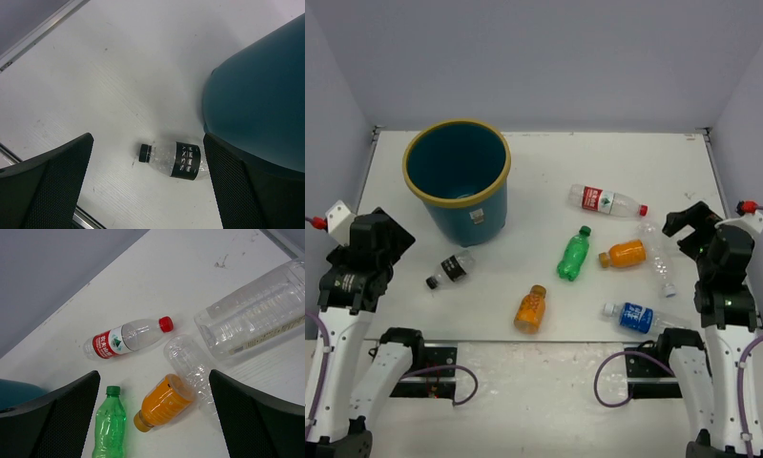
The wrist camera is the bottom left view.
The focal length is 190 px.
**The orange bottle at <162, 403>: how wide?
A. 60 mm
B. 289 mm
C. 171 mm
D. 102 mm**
A. 60 mm

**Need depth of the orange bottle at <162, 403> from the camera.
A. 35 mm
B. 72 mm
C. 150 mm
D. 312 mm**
D. 312 mm

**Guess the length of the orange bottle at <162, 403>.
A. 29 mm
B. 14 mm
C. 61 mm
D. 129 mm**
D. 129 mm

